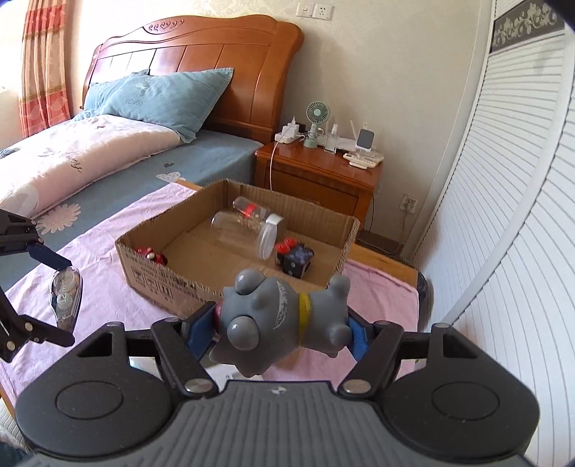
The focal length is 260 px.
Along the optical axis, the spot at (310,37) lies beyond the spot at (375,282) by 0.574 m.
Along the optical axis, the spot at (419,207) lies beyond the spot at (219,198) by 0.737 m.
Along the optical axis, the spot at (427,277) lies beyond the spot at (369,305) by 0.591 m.
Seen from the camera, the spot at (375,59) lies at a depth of 0.924 m.
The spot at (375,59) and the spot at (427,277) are 0.978 m apart.
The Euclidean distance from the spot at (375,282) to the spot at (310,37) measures 1.191 m.
